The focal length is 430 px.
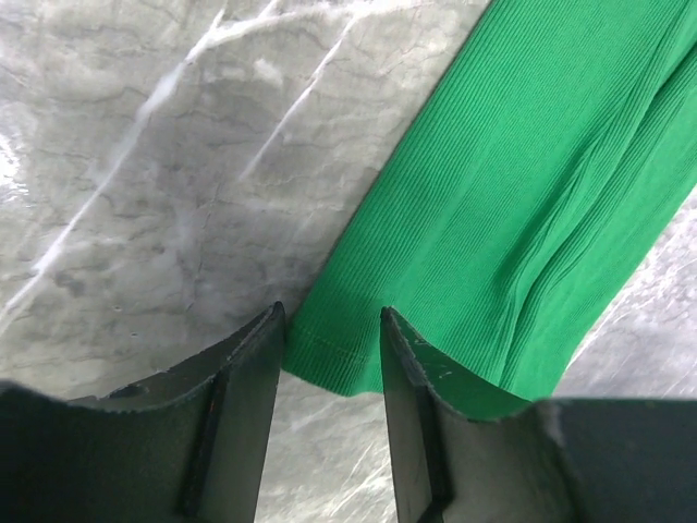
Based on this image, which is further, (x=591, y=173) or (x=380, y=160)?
(x=591, y=173)

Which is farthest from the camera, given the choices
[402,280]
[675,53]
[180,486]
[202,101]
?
[675,53]

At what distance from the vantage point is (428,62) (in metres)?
0.140

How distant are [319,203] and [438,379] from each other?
77mm

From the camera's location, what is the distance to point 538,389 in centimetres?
25.4

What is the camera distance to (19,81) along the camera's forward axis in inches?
3.66

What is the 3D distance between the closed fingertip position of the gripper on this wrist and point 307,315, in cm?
1.1

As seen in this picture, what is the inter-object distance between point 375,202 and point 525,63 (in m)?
0.076

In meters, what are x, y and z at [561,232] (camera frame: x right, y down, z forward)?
(0.102, -0.015, 0.201)

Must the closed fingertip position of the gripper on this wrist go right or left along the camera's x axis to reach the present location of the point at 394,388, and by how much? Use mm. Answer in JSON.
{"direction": "right", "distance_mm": 18}

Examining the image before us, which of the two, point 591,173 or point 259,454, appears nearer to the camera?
point 259,454

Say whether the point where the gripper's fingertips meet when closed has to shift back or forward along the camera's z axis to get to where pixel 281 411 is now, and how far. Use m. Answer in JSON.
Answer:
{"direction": "forward", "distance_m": 0.024}

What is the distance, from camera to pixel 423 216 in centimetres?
16.1

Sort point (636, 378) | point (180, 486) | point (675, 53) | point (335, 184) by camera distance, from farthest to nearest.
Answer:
1. point (636, 378)
2. point (675, 53)
3. point (335, 184)
4. point (180, 486)

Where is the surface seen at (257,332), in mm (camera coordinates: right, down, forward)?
(-24, 18, 114)

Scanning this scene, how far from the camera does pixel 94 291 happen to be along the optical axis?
11.9 centimetres

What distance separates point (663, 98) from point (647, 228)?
0.078m

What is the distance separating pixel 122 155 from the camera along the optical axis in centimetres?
10.8

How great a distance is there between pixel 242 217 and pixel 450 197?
0.080 meters

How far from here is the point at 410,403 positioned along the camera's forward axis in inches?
3.08

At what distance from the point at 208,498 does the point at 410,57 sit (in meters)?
0.132

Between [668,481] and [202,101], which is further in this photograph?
[202,101]

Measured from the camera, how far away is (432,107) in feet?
0.481

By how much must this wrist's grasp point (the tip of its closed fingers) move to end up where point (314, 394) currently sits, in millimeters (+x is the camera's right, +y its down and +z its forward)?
(-8, 37, 29)

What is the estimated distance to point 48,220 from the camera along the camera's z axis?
0.106 meters

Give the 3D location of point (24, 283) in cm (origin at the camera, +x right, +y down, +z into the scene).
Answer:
(-8.4, 0.5, 11.0)

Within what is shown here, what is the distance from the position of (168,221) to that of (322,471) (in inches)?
5.65
